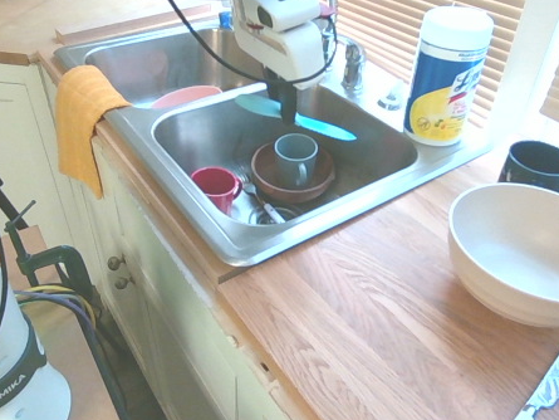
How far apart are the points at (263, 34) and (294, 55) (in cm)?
9.6
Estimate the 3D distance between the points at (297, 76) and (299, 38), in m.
0.050
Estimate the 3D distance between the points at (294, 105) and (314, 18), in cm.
15.6
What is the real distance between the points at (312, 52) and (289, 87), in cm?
10.6
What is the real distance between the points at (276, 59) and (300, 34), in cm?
7.4
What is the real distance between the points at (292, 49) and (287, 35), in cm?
1.7
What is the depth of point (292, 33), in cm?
59.2
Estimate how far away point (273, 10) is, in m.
0.585
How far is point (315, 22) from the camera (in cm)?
60.1
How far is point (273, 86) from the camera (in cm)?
73.5
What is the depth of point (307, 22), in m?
0.600
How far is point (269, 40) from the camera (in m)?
0.660
